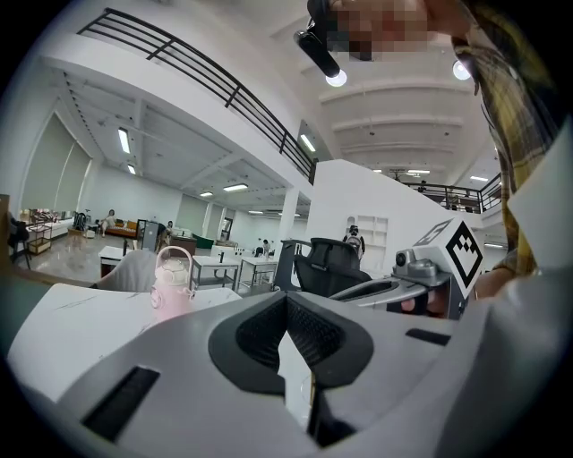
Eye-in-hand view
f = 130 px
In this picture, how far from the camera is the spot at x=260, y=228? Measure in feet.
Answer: Depth: 23.3 feet.
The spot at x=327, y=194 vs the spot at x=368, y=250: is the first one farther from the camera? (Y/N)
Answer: Y
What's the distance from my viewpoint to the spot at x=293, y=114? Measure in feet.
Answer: Roughly 11.1 feet.
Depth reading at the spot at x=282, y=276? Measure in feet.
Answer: It's 8.6 feet away.
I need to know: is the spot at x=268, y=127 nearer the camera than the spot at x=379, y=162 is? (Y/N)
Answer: Y
